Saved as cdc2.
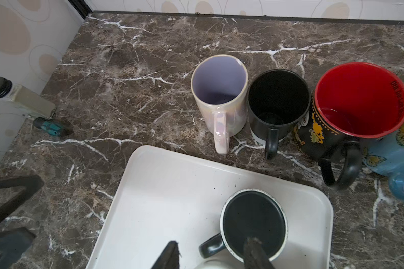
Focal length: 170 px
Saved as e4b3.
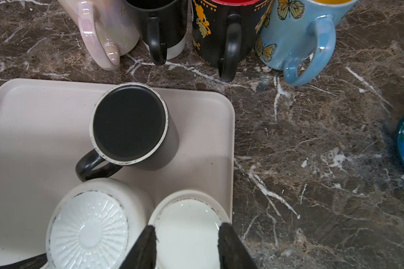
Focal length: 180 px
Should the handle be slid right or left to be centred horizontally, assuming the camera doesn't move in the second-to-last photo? Left.
